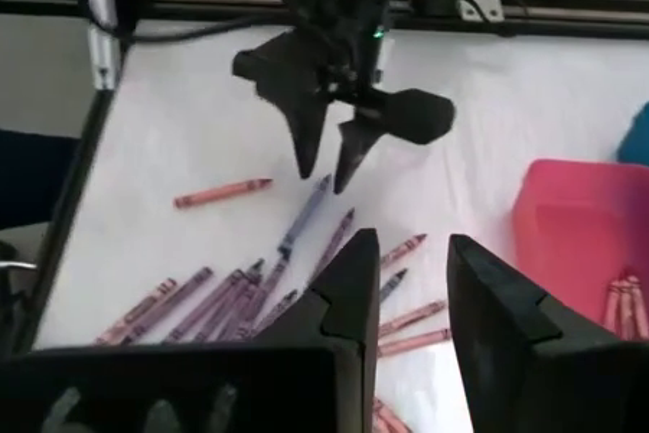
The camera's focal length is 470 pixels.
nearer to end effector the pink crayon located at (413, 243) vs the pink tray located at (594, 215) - The pink crayon
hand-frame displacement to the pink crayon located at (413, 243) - Right 2.7 cm, down 15.7 cm, forward 29.1 cm
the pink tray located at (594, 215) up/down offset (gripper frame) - Down 14.8 cm
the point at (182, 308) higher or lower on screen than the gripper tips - Lower
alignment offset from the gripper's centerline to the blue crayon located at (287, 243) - Left 8.9 cm, down 15.3 cm
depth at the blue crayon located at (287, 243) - 42.8 cm
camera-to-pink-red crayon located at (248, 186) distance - 45.0 cm
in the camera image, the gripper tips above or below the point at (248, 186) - Below
